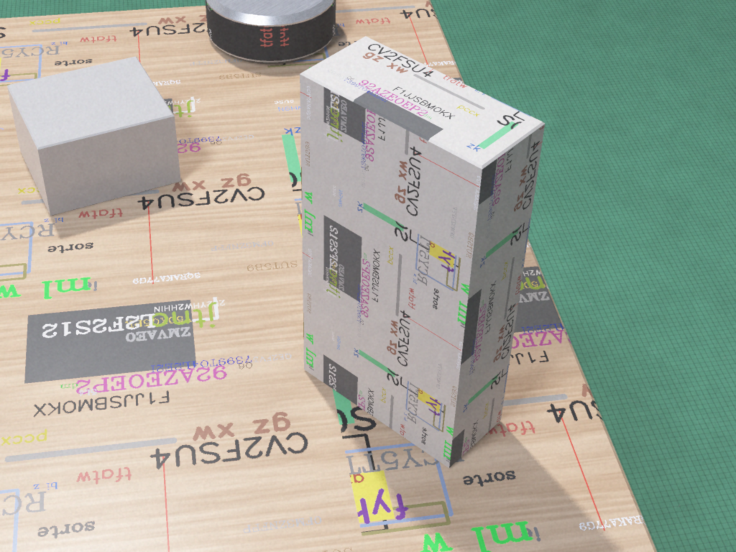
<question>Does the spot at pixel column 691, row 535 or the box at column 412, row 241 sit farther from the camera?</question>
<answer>the spot at pixel column 691, row 535</answer>
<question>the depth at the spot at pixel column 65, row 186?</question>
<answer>~65.7 centimetres</answer>
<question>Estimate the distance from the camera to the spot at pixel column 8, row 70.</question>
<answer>~77.2 centimetres</answer>
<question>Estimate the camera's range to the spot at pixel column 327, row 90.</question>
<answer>~46.7 centimetres</answer>
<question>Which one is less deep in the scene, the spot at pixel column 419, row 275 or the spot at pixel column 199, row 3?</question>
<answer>the spot at pixel column 419, row 275</answer>
